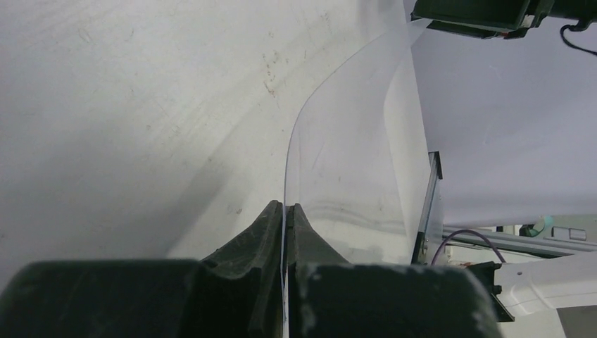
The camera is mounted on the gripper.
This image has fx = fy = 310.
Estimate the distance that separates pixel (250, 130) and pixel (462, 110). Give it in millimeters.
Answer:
544 mm.
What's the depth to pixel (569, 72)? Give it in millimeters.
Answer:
462 mm.
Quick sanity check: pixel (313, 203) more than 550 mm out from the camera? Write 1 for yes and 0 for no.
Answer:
0
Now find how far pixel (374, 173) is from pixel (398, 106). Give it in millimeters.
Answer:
132 mm.
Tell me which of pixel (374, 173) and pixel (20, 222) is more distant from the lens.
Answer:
Pixel (374, 173).
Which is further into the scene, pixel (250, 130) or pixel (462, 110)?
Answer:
Pixel (462, 110).
